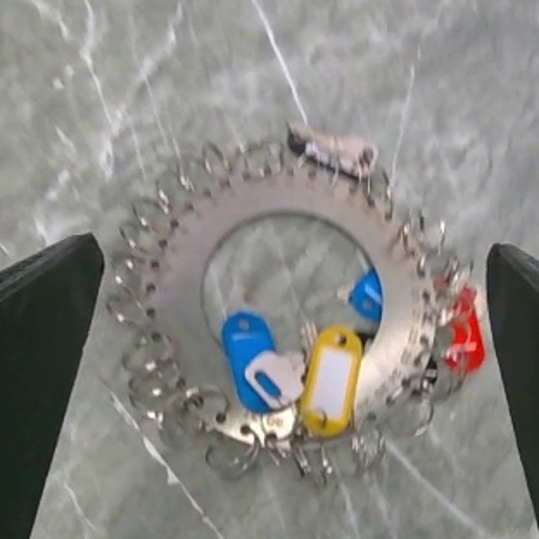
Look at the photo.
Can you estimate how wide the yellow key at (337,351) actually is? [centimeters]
2.1 cm.
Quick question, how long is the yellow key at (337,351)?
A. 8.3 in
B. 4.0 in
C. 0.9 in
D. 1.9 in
D
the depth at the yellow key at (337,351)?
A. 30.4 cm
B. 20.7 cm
A
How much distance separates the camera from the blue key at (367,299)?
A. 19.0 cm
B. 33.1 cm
B
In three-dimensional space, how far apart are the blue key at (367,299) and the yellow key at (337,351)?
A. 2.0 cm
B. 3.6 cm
B
